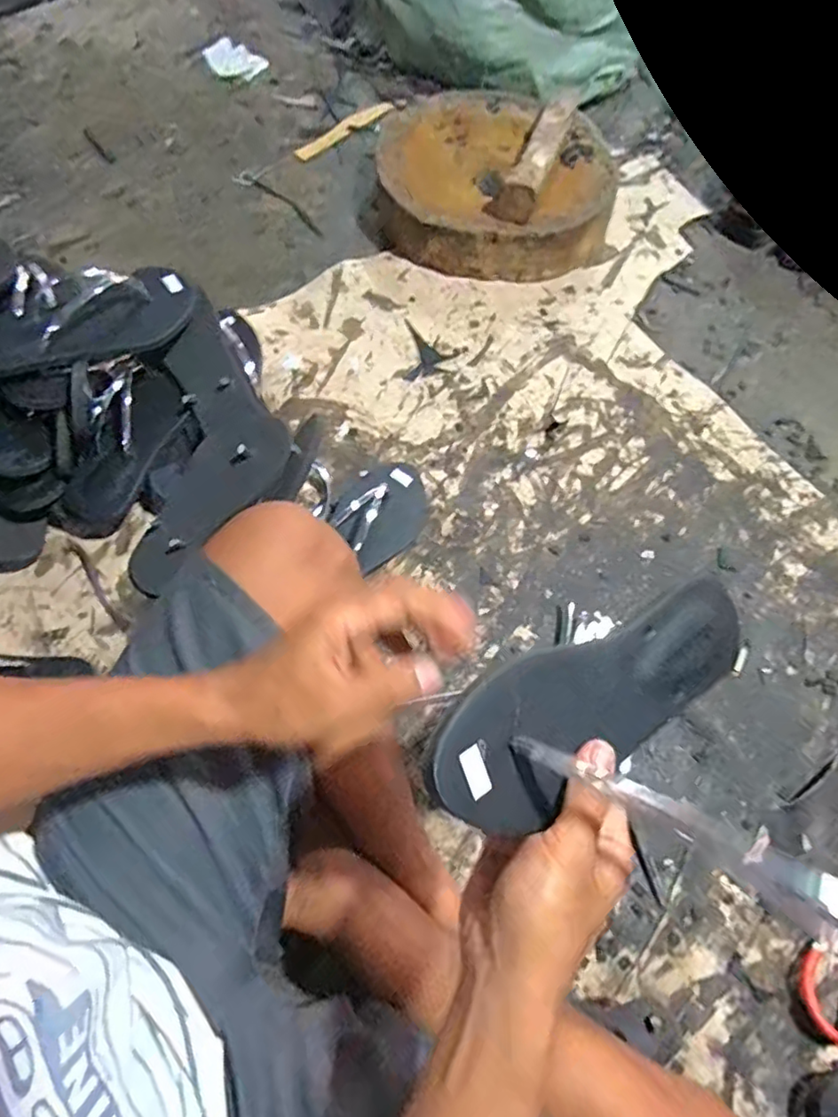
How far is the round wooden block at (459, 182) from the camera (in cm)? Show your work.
Endpoints: (376, 187), (617, 187)
True size ≈ 35.9 cm
Size in pixels = 617 - 376 = 241 px
Focal length ≈ 600 px
Depth = focal length · true size / size in pixels = 600 · 35.9 / 241 = 89.4 cm
